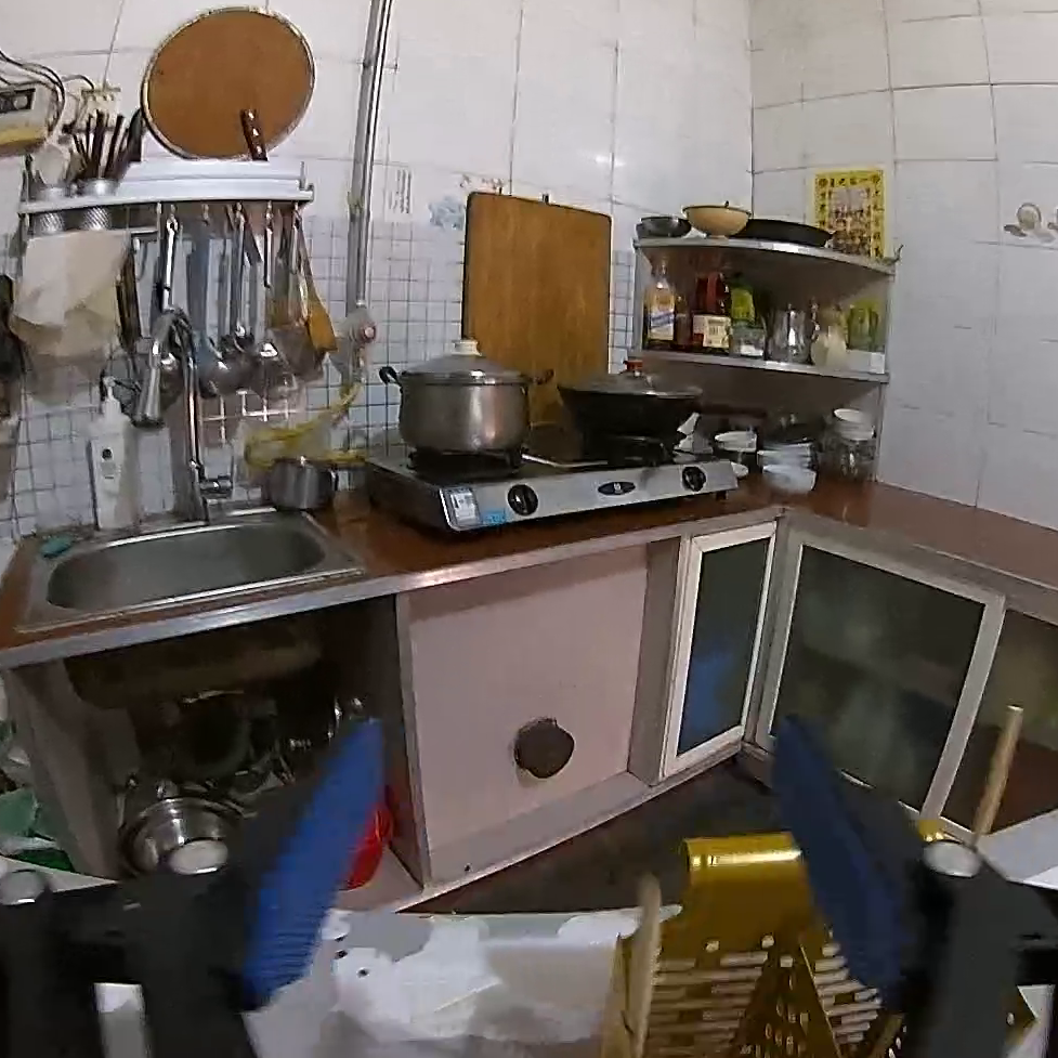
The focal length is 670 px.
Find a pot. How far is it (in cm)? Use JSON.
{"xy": [461, 402], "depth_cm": 112.4}
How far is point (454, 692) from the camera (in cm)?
108.9
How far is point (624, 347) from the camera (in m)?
1.791
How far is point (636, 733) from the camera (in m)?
1.454
